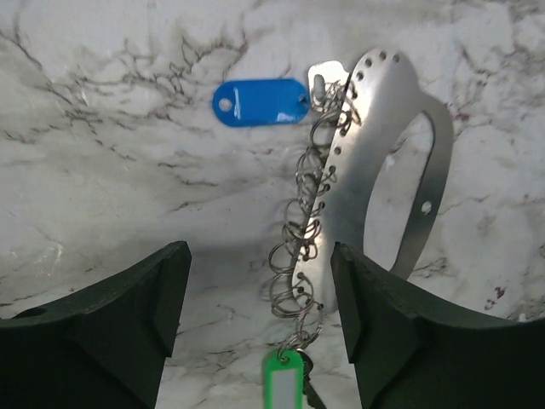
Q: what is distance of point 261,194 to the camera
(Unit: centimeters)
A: about 17.4 cm
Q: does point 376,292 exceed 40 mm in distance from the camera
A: yep
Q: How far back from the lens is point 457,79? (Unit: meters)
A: about 0.196 m
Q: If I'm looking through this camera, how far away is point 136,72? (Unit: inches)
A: about 5.9 in
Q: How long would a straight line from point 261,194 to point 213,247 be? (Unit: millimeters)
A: about 37 mm
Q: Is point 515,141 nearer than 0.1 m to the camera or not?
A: nope
